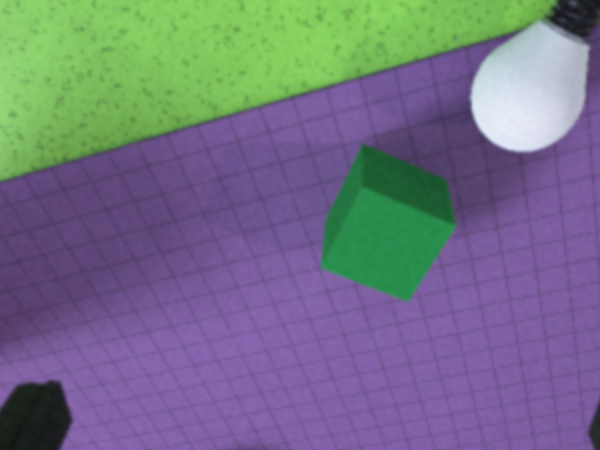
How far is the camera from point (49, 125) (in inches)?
8.77

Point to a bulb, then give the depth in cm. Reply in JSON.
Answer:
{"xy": [543, 69], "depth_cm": 17.2}

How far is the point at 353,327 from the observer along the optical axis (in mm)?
249

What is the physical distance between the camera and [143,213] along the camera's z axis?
23.2cm

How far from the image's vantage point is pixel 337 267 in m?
0.201

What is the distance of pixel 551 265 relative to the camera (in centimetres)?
22.9

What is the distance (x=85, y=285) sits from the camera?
249 mm

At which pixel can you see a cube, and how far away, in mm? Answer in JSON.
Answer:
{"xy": [387, 225], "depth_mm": 193}

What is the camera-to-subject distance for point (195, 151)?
22.0 cm

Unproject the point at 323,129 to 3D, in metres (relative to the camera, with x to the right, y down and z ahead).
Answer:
(0.007, -0.028, 0.212)

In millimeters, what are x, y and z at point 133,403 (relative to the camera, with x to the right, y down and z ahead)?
(-70, 75, 278)

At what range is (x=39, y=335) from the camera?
0.263 meters
